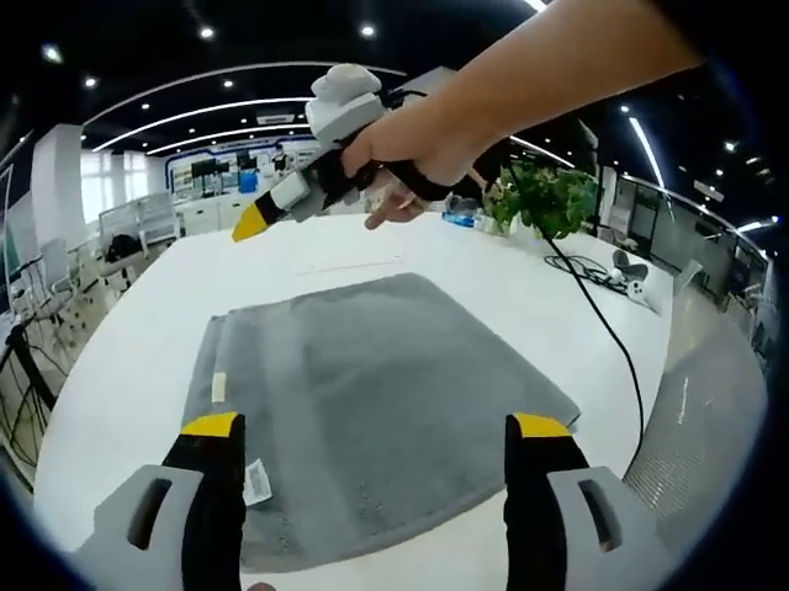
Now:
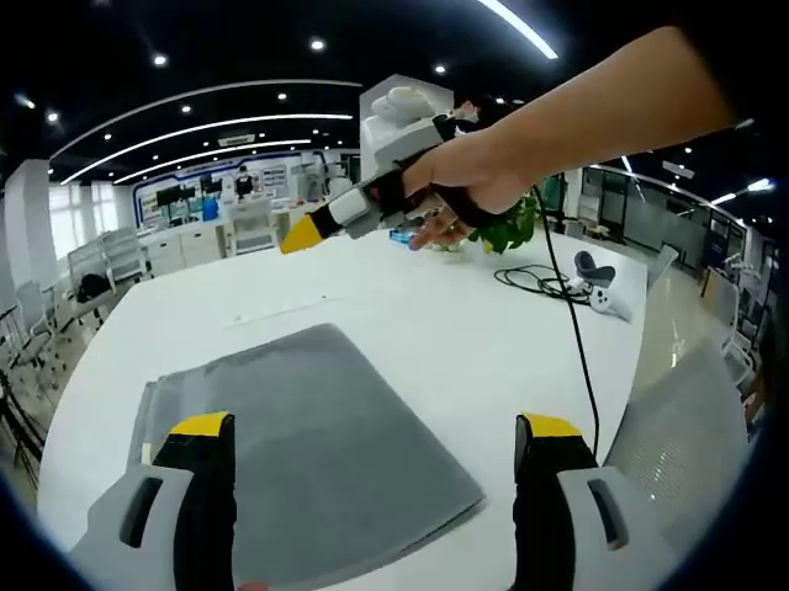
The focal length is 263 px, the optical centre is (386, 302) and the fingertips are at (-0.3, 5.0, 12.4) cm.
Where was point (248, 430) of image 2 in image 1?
[340, 361]
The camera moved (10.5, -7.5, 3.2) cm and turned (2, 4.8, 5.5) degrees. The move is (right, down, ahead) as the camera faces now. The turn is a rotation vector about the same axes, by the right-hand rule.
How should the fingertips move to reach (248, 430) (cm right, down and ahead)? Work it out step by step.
In image 1: (340, 361)
Lens distortion: too large to triangulate
Depth ≈ 25.1 cm
Right of the camera ≈ -16.3 cm
Down from the camera ≈ 15.0 cm
From the fingertips = (right, down, depth) - fingertips = (-16.3, 15.0, 25.1) - (-0.3, 5.0, 12.4) = (-16.0, 10.0, 12.7) cm
Between the fingers? no
